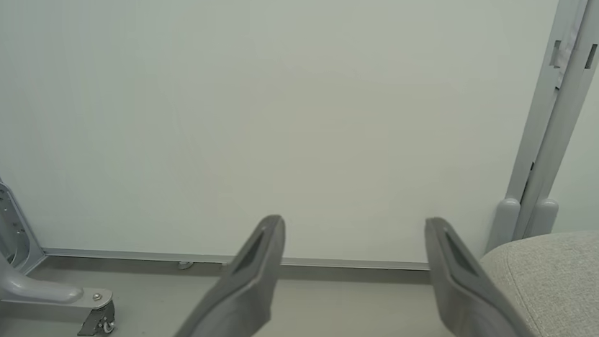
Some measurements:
Query: Let me know the depth of the point at 359,334. Use a full sentence.
Result: The point at 359,334 lies at roughly 638 mm from the camera.
Query: Let me know the depth of the point at 523,185. Use a full sentence.
Result: The point at 523,185 lies at roughly 587 mm from the camera.
Query: Let me know the depth of the point at 585,195. Use a full sentence.
Result: The point at 585,195 lies at roughly 573 mm from the camera.
Query: Let me know the depth of the point at 258,124. Use a full sentence.
Result: The point at 258,124 lies at roughly 612 mm from the camera.
